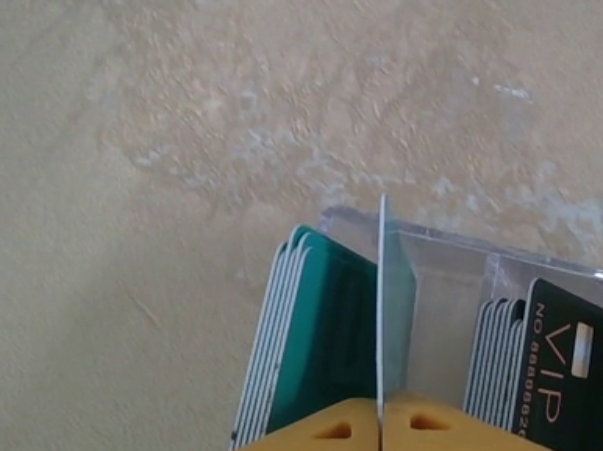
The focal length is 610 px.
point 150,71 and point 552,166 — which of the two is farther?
point 150,71

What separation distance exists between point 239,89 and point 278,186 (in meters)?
0.034

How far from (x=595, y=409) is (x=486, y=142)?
3.55 inches

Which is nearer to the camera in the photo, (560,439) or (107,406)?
(560,439)

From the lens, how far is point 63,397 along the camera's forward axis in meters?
0.179

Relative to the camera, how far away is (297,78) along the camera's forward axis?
18.9 centimetres

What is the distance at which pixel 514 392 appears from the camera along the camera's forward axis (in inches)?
4.09

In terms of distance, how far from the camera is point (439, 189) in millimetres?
177

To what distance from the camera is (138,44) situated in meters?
0.198

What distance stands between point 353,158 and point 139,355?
0.272 feet

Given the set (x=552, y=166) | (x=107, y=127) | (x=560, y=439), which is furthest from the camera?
(x=107, y=127)

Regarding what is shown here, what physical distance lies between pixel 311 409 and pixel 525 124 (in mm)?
118

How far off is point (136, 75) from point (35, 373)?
0.093 metres

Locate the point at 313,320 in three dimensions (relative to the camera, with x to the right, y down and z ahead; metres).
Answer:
(0.002, 0.016, 0.102)

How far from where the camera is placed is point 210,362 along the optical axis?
175mm

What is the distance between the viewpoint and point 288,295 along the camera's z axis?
0.330ft

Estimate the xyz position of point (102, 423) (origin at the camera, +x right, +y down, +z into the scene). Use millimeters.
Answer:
(-54, 54, 176)

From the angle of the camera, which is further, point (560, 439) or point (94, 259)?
point (94, 259)

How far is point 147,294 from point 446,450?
126 mm

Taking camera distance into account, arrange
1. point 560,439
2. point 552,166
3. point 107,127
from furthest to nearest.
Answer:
point 107,127
point 552,166
point 560,439

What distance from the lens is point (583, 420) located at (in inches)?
4.29

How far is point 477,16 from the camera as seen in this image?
18.6cm

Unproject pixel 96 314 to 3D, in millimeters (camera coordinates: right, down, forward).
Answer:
(-58, 25, 182)
